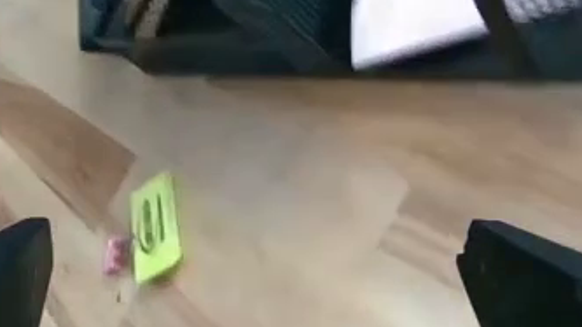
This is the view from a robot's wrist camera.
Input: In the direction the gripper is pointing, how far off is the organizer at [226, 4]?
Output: 0.092 m
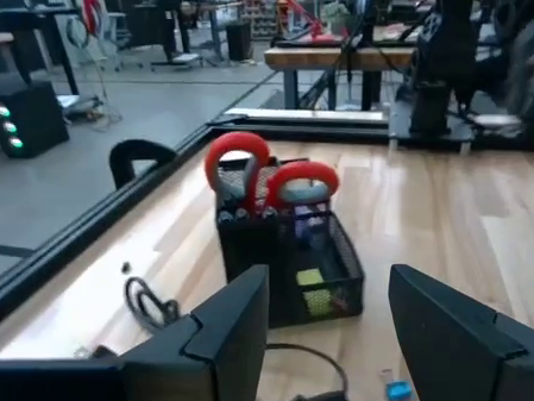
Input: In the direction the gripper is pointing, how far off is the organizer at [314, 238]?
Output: 0.263 m
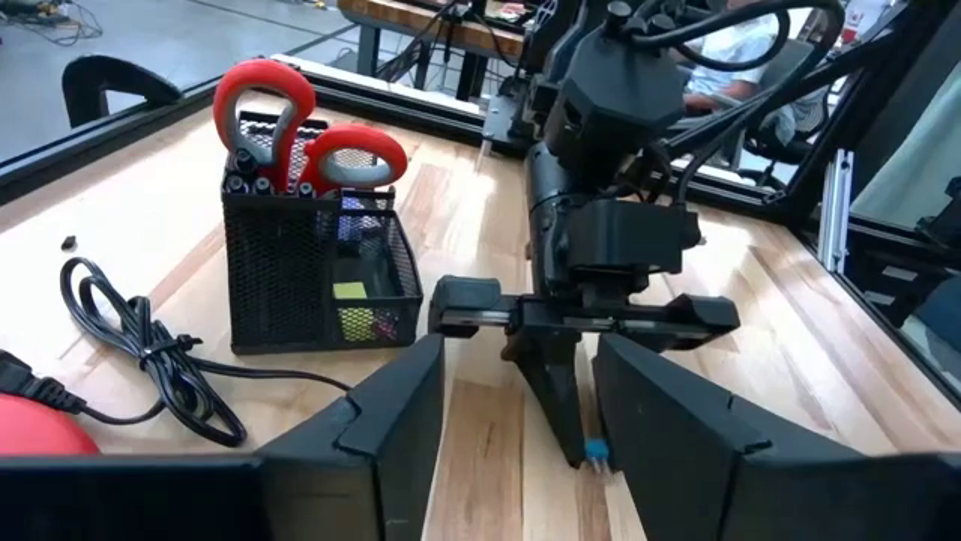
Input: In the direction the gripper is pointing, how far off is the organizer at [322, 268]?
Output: 0.142 m
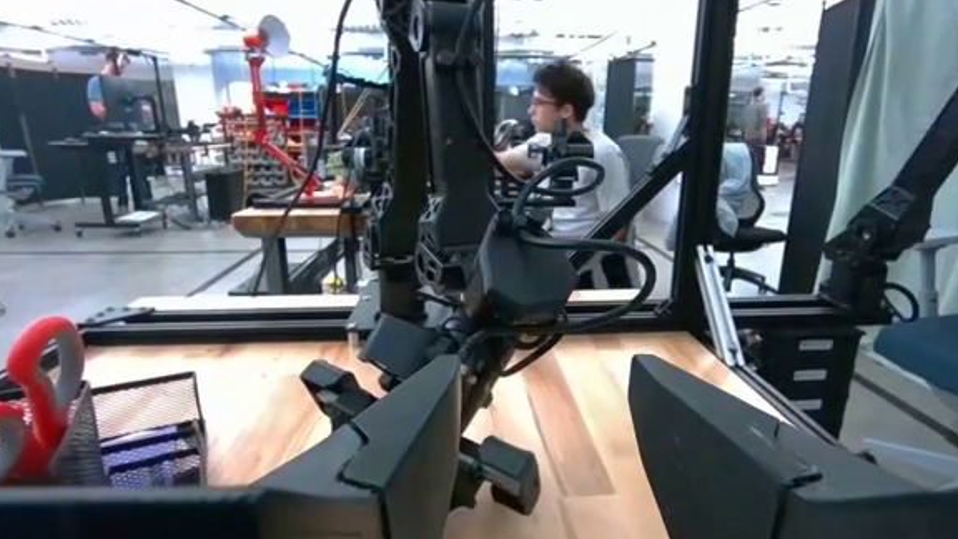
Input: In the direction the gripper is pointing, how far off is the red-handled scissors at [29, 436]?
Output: 0.104 m
